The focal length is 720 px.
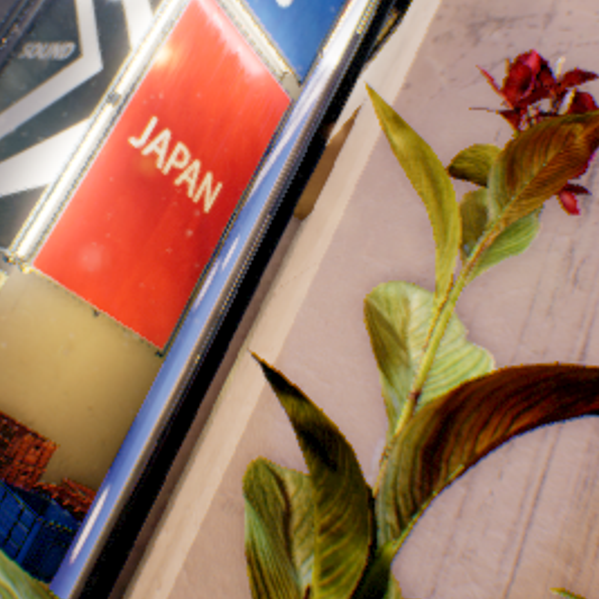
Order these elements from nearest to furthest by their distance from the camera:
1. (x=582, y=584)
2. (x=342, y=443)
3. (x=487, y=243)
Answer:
1. (x=342, y=443)
2. (x=487, y=243)
3. (x=582, y=584)

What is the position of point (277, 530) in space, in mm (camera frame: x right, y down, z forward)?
(-65, 540, 1846)

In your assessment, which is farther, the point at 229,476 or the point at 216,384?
the point at 216,384

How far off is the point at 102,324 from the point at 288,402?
8081 mm

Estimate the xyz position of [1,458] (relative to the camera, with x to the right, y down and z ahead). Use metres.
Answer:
(-2.91, 1.50, 7.02)

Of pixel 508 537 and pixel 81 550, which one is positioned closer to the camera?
pixel 508 537

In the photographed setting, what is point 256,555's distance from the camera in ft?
5.44

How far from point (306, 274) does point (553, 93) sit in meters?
1.18

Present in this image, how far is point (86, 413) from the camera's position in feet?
30.3

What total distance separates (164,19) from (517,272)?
7565 millimetres

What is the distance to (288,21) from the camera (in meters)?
10.4

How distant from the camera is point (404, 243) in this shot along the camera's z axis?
2.43 meters

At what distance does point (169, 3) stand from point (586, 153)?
7.97 m

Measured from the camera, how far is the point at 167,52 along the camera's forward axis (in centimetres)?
871

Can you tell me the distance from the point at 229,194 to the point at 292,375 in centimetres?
815

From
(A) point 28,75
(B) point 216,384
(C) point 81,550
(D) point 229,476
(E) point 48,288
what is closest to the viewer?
(D) point 229,476

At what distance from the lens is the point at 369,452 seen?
220cm

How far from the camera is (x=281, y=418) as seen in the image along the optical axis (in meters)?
2.37

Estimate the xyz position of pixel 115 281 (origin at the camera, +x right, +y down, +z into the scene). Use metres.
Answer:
(-2.36, -0.26, 8.99)

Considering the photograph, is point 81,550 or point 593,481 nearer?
point 593,481

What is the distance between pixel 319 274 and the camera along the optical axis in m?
2.54

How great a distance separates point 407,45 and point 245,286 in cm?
127

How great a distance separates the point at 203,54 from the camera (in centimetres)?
921
